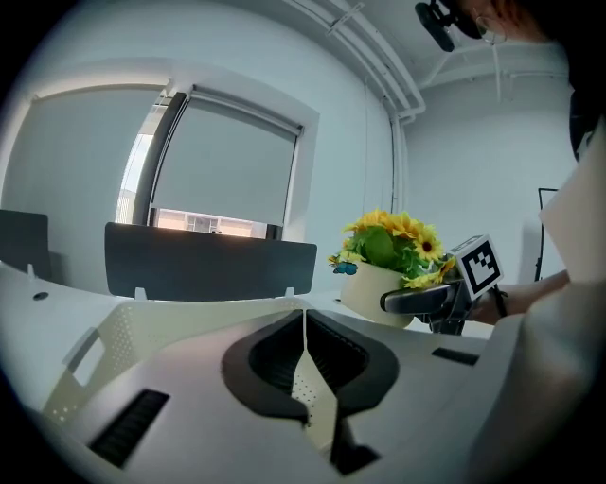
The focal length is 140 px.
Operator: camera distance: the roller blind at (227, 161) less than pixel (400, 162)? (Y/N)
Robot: Y
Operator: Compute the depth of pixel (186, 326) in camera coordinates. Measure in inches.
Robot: Looks like 7.6 inches.
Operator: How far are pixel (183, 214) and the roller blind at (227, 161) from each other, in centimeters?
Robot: Roughly 35.8 centimeters in a straight line.
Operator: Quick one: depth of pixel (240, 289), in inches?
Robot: Approximately 18.9 inches.
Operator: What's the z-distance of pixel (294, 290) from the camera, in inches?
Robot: It's about 24.1 inches away.
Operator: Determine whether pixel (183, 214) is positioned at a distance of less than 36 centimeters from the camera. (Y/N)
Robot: N
